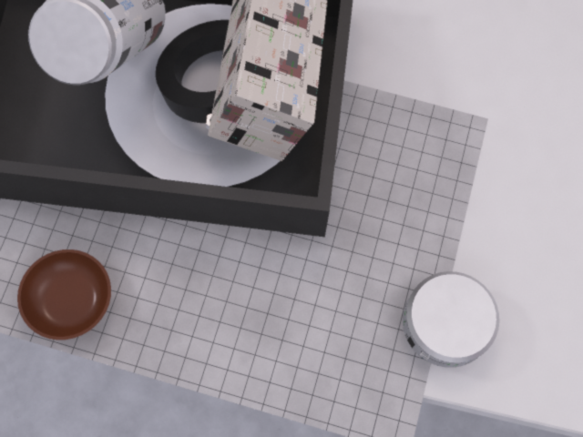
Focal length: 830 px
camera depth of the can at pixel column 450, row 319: 74.9 cm
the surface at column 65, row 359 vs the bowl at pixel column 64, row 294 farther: the surface at column 65, row 359
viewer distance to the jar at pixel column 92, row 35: 68.9 cm
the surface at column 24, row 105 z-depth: 84.8 cm
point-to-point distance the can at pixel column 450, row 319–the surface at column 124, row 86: 39.7 cm
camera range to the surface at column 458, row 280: 76.1 cm
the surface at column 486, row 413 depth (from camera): 76.7 cm
